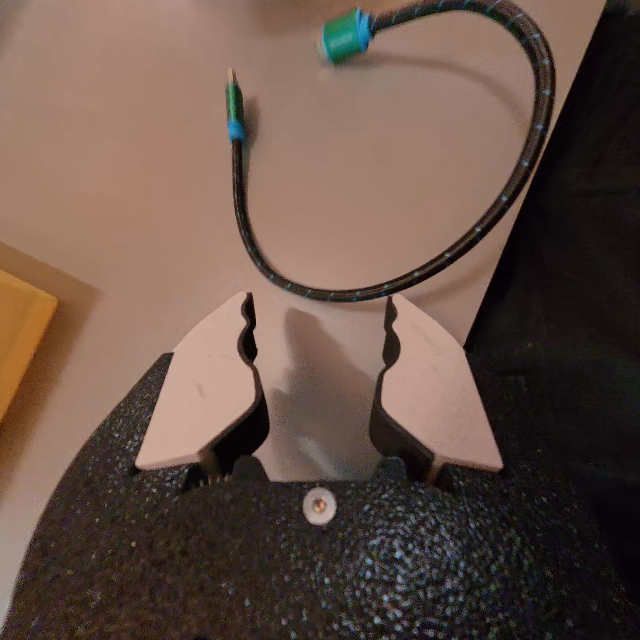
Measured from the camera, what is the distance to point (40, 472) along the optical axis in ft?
0.638

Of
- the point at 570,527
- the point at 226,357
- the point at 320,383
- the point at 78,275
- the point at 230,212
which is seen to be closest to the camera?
the point at 570,527

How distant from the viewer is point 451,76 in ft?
0.552

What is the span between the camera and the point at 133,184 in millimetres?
213

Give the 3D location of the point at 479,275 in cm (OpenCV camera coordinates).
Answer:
(8.7, -2.4, 14.8)

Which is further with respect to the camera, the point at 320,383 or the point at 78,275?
the point at 78,275

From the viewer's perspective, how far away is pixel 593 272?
0.175m

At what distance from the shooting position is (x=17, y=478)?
198 mm

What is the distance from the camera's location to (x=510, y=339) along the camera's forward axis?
18.4 centimetres

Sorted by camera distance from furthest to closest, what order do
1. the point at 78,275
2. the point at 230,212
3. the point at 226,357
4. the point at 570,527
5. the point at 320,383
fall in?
1. the point at 78,275
2. the point at 230,212
3. the point at 320,383
4. the point at 226,357
5. the point at 570,527

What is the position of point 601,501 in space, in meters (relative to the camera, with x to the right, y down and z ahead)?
(0.180, 0.116, 0.175)

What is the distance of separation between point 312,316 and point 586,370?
6.89 inches

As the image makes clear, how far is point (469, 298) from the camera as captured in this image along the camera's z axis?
148mm

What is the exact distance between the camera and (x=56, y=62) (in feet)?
0.840

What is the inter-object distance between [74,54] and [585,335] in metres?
0.473

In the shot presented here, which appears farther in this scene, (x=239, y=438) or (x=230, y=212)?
(x=230, y=212)

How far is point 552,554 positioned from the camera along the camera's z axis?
0.152 feet

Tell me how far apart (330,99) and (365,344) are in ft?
0.551

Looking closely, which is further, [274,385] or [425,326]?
[274,385]

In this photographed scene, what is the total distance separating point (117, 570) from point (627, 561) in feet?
0.803

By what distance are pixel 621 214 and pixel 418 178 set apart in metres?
0.143

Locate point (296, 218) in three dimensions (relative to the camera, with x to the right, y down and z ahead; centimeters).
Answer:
(-1.5, -6.7, 17.8)

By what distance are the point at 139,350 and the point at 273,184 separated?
0.147 m
